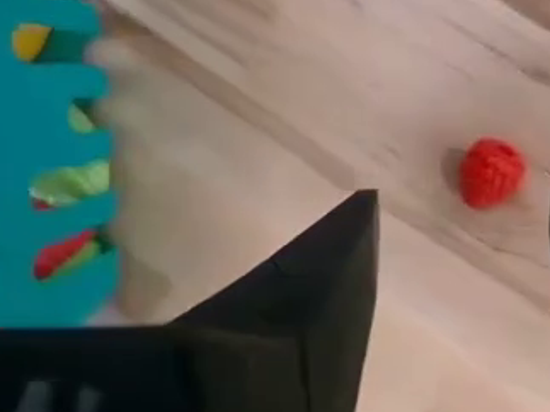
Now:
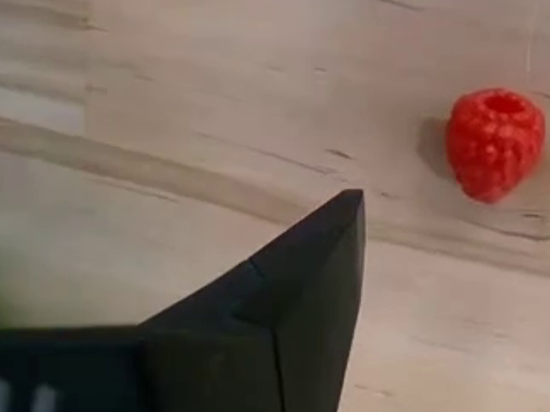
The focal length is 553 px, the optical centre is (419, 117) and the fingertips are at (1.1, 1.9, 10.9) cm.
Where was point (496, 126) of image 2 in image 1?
[498, 159]
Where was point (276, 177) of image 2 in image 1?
[346, 154]
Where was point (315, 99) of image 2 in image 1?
[391, 113]
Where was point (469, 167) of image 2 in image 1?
[474, 180]
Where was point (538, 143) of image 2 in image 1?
[519, 182]
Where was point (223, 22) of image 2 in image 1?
[356, 48]
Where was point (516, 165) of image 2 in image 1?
[503, 191]
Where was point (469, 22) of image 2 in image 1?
[500, 98]
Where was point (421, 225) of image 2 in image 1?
[430, 218]
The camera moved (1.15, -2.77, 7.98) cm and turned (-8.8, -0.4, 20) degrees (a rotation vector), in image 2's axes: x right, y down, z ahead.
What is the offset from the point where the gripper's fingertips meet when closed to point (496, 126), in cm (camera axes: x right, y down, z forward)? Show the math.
Same point in image 1: (498, 159)
Lens distortion: small
Corrected for the turn = (498, 159) rotated by (8.8, 0.4, -20) degrees = (497, 45)
Parallax in y = 45 - 126 = -81 px
Pixels from centre = 45 - 117 = -72 px
Depth = (focal length * move down - pixels from centre * move ahead) / parallax = (553 * (-2.77) - (-72) * 7.98) / (-81) = (-1531.81 - (-574.56)) / (-81) = -957.25 / (-81) = 11.8 cm
Right of the camera = (x - centre x) * depth / focal length = (496 - 419) * 11.8 / 553 = 1.6 cm
Down from the camera = (y - centre y) * depth / focal length = (126 - 117) * 11.8 / 553 = 0.2 cm
Offset = (right, down, depth) - fingertips = (1.6, 0.2, 11.8) - (1.1, 1.9, 10.9) = (0.5, -1.7, 0.9) cm
Between the fingers? maybe
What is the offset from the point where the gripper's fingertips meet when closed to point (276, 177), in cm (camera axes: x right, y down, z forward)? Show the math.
Same point in image 1: (346, 154)
Lens distortion: small
Corrected for the turn = (346, 154) rotated by (8.8, 0.4, -20) degrees = (352, 93)
Parallax in y = 93 - 177 = -84 px
Pixels from centre = 93 - 117 = -24 px
Depth = (focal length * move down - pixels from centre * move ahead) / parallax = (553 * (-2.77) - (-24) * 7.98) / (-84) = (-1531.81 - (-191.52)) / (-84) = -1340.29 / (-84) = 16.0 cm
Right of the camera = (x - centre x) * depth / focal length = (276 - 419) * 16.0 / 553 = -4.1 cm
Down from the camera = (y - centre y) * depth / focal length = (177 - 117) * 16.0 / 553 = 1.7 cm
Offset = (right, down, depth) - fingertips = (-4.1, 1.7, 16.0) - (1.1, 1.9, 10.9) = (-5.2, -0.2, 5.1) cm
Between the fingers? no
